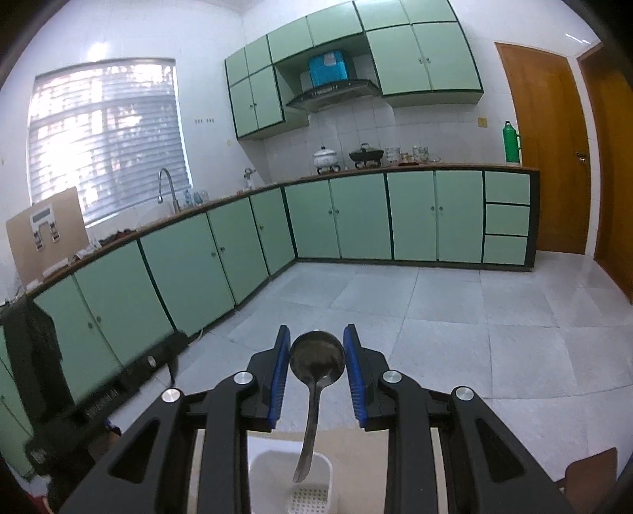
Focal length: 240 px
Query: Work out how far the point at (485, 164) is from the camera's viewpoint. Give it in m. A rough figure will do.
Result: 1.22 m
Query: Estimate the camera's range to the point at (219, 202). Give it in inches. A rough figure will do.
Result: 59 in
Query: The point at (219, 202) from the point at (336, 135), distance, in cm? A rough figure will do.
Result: 138 cm
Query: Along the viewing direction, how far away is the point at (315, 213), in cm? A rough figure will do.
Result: 204 cm
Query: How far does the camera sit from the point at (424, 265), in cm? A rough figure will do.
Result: 176 cm
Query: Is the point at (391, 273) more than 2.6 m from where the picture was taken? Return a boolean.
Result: false
